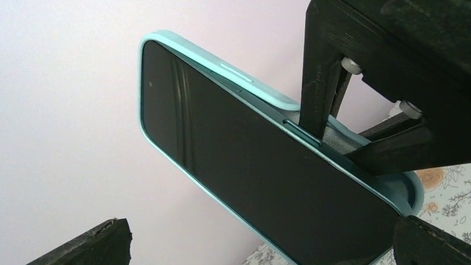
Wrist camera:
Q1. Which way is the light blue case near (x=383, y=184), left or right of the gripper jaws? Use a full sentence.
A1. Relative to my fingers, the light blue case near (x=383, y=184) is on my right.

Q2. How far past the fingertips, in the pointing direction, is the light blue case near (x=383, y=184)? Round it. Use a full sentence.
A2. The forward distance from the fingertips along the gripper's pointing direction to the light blue case near (x=383, y=184) is 1 cm.

